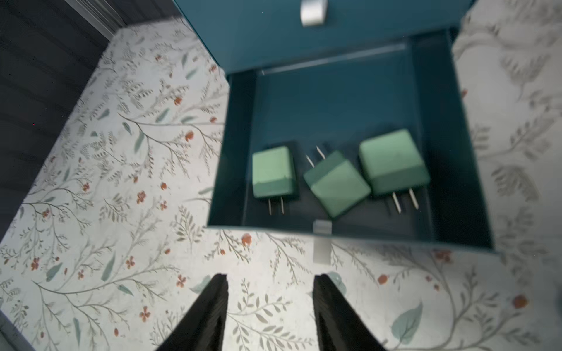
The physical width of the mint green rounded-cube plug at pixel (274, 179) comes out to 4.3 centimeters.
